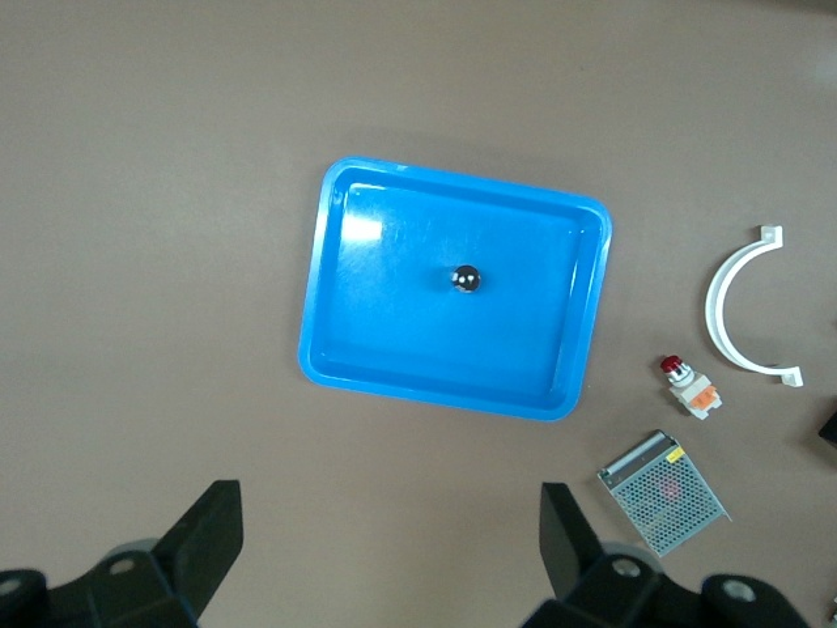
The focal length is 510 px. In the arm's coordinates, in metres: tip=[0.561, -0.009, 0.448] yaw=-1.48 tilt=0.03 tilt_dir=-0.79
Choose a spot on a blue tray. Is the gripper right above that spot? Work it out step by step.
Blue tray: at (445, 394)
Going straight down, the gripper lands at: (406, 345)
Gap right in the picture ~ 0.044 m
Gap up in the picture ~ -0.056 m
Picture right, in the arm's axes = (cos(yaw), sin(yaw)) = (cos(-1.48), sin(-1.48)) = (0.091, -0.996)
Picture up, in the arm's axes = (-sin(yaw), cos(yaw)) = (0.996, 0.091)
Move = gap right * picture right + gap up * picture up = 0.044 * (0.091, -0.996) + (-0.056) * (0.996, 0.091) = (-0.052, -0.049) m
New position = tip + move = (0.561, -0.009) + (-0.052, -0.049) = (0.509, -0.058) m
Distance to move = sqrt((-0.052)**2 + (-0.049)**2) = 0.071 m
Lined up (within 0.02 m)? 0.071 >= 0.02, so no
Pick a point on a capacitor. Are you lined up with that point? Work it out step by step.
Capacitor: at (464, 278)
Going straight down, the gripper lands at: (406, 345)
Gap right in the picture ~ 0.066 m
Gap up in the picture ~ 0.078 m
Picture right, in the arm's axes = (cos(yaw), sin(yaw)) = (cos(-1.48), sin(-1.48)) = (0.091, -0.996)
Picture up, in the arm's axes = (-sin(yaw), cos(yaw)) = (0.996, 0.091)
Move = gap right * picture right + gap up * picture up = 0.066 * (0.091, -0.996) + 0.078 * (0.996, 0.091) = (0.084, -0.059) m
New position = tip + move = (0.561, -0.009) + (0.084, -0.059) = (0.645, -0.068) m
Distance to move = sqrt(0.084**2 + (-0.059)**2) = 0.103 m
Lined up (within 0.02 m)? 0.103 >= 0.02, so no
